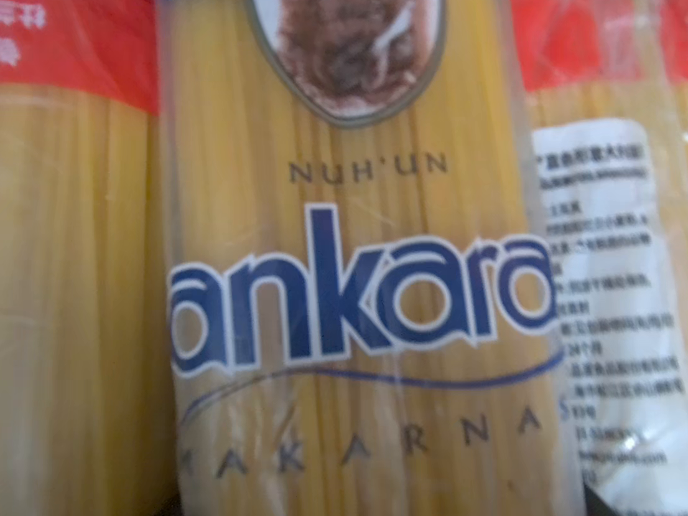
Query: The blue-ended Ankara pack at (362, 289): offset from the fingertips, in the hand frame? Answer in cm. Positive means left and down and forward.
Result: (0.2, -5.3, -0.1)
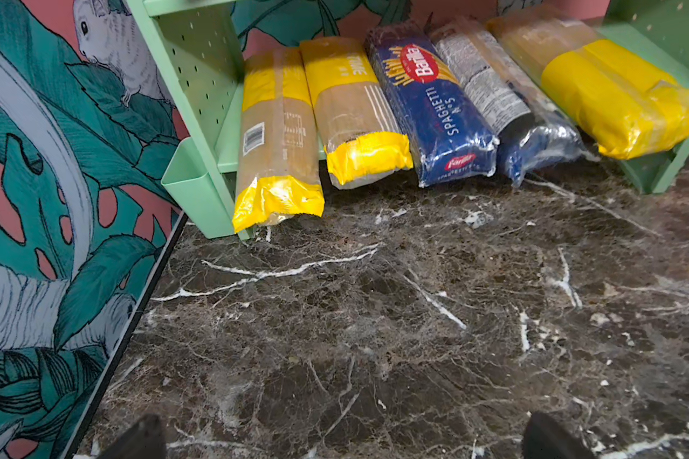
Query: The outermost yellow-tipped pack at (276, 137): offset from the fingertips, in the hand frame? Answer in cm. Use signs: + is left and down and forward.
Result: (5.7, -0.4, 28.2)
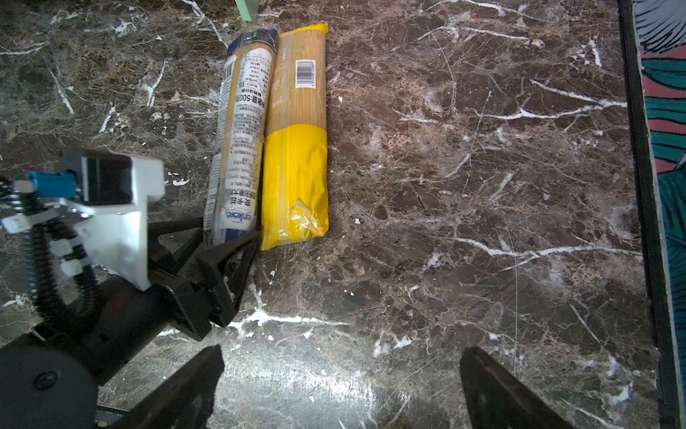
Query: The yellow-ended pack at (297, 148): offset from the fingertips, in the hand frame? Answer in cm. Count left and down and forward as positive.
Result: (4.5, -3.3, 21.7)
